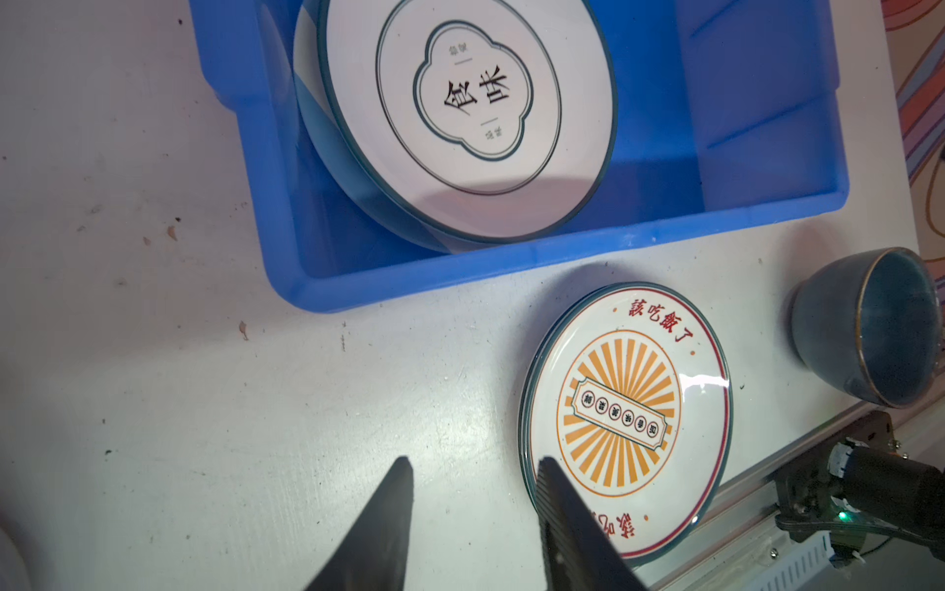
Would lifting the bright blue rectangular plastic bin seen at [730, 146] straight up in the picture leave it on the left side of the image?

No.

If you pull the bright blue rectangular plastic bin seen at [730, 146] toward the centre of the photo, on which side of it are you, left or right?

Left.

